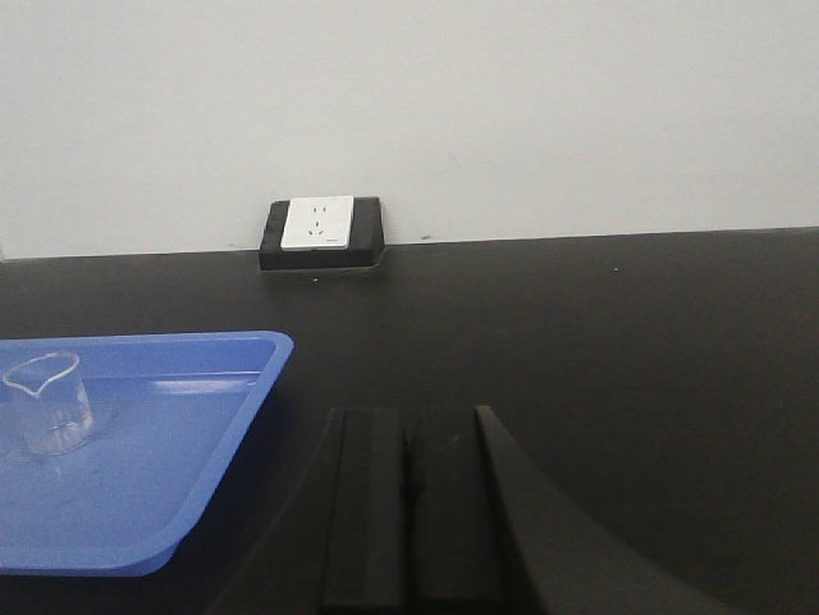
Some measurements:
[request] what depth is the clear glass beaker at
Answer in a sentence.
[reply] The camera is 17.1 inches from the clear glass beaker.
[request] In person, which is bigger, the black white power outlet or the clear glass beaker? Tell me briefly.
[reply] The black white power outlet, I'd say.
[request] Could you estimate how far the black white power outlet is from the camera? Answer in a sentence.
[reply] I'd say 31.5 inches.
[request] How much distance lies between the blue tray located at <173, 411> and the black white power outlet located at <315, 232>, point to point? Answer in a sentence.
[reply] I'd say 14.0 inches.
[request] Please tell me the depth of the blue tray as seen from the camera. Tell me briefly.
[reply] Around 19.4 inches.
